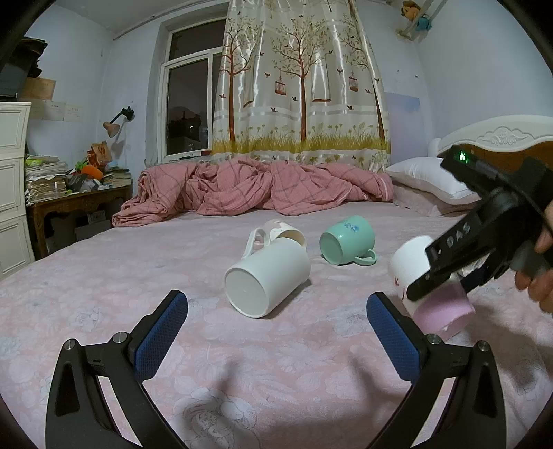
Give me the depth of the point at (239,411).
0.116 m
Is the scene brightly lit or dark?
The scene is fairly bright, so the objects on the bed are easy to see.
How much depth separates the plain white mug near (266,280) from the pink quilt near (259,187)?
0.801 m
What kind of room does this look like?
A bedroom
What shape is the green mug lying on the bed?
It is roughly cylindrical, with a handle on its side.
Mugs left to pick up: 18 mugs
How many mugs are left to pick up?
There are 18 mugs left to pick up.
